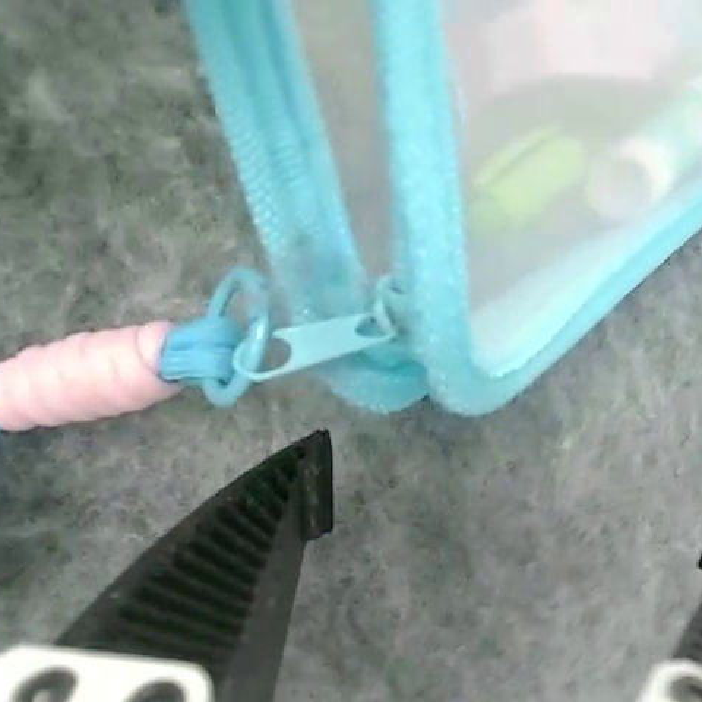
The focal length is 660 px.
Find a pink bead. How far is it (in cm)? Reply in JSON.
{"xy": [87, 376], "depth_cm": 11.2}
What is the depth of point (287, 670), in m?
0.160
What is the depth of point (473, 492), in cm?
18.6
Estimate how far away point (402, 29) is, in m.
0.080
